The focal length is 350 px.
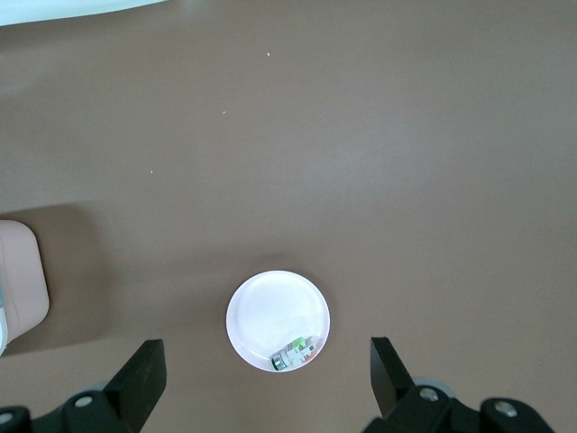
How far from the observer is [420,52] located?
24.07 inches

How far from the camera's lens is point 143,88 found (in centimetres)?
61.6

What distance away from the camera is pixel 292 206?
24.66 inches

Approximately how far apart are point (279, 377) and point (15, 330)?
434 mm

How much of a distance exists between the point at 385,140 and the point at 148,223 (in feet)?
1.478

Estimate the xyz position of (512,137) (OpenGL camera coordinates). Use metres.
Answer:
(0.397, 0.144, -0.619)

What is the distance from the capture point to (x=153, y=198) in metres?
0.626

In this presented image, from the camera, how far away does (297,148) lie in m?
0.621

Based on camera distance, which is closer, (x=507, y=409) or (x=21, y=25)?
(x=507, y=409)

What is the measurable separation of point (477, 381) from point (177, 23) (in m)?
0.846

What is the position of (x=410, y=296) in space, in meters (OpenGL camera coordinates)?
(0.219, -0.143, -0.634)

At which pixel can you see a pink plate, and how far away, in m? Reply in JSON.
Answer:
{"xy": [271, 311], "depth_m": 0.630}

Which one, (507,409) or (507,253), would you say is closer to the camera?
(507,409)

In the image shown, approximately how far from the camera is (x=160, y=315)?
0.637 meters

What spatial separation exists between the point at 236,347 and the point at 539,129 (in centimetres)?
66.7

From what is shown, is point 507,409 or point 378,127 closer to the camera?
point 507,409

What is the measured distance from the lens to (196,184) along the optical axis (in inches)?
24.59

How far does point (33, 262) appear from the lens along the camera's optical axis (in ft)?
1.962
